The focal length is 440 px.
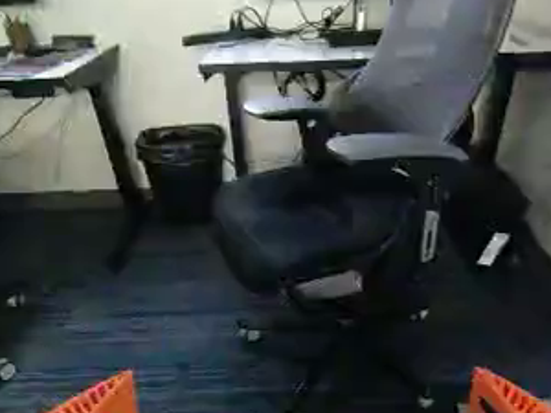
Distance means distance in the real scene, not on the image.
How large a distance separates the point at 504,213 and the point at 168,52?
1514mm

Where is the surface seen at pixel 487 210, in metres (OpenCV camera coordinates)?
(0.822, 0.018, 1.689)

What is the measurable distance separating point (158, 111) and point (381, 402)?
159.7 centimetres

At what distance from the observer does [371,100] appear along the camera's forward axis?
3.574 ft

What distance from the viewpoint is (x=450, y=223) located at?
193.2 cm

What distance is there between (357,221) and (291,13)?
1230 mm

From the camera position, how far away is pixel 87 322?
5.048ft

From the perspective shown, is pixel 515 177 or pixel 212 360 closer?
pixel 212 360

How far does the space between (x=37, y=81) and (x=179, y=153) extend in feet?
1.910

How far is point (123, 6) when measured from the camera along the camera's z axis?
1.930m

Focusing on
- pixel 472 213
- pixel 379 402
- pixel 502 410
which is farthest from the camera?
pixel 472 213

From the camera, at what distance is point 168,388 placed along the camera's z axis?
1243 millimetres

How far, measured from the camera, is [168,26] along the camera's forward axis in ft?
6.436

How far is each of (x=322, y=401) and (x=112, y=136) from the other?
146.2cm

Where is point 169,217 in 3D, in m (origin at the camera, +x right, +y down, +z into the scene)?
(-0.496, 0.062, 2.113)

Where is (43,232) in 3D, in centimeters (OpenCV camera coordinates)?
(-109.5, 13.3, 213.2)

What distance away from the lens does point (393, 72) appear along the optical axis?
1048 mm

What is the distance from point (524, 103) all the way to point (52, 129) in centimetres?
207.0

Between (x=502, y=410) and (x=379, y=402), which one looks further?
(x=379, y=402)

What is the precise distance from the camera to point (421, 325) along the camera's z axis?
55.66 inches

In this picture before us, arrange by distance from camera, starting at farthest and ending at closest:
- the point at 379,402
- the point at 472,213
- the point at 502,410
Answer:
the point at 472,213, the point at 379,402, the point at 502,410

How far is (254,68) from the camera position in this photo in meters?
1.500

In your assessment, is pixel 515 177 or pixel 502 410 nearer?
pixel 502 410
